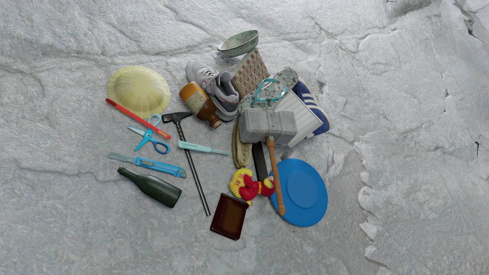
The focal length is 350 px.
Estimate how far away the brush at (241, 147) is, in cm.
110.1
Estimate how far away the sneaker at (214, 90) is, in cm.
110.3
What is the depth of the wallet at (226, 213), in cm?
99.6
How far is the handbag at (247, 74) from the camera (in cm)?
119.0
